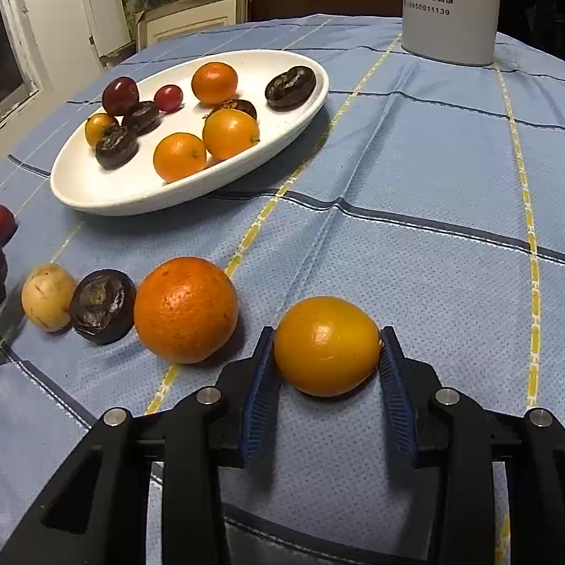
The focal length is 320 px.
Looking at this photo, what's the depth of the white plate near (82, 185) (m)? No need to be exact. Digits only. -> 0.21
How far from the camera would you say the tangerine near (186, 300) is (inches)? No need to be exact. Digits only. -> 4
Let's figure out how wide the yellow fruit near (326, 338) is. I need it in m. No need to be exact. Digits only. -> 0.04
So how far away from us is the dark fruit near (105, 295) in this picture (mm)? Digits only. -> 132
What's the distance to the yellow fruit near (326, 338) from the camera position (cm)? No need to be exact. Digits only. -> 10
